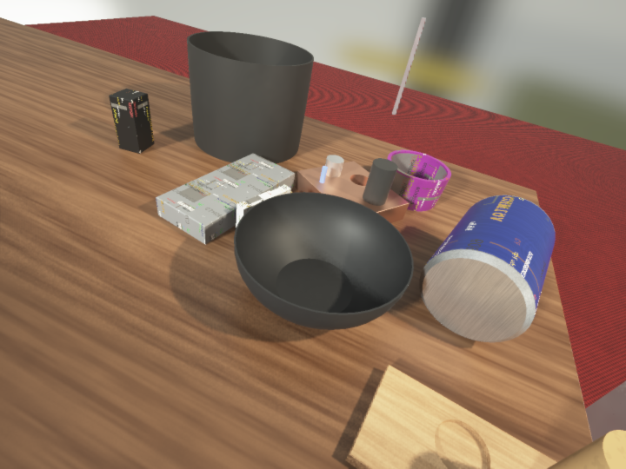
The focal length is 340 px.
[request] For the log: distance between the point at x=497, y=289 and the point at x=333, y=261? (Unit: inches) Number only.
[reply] 4.8
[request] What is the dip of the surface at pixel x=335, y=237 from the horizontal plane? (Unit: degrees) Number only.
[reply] 45
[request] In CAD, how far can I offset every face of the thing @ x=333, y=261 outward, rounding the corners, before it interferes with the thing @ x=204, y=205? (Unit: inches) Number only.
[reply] 1.5
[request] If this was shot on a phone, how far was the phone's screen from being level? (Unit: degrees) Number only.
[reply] 52
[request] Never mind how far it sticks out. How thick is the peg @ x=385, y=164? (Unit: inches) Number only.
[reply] 0.9
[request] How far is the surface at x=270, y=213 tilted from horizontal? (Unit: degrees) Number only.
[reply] 74
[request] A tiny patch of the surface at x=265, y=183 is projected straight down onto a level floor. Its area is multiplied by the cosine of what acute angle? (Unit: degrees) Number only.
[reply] 1
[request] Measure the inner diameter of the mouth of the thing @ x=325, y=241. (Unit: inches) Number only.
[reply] 4.8
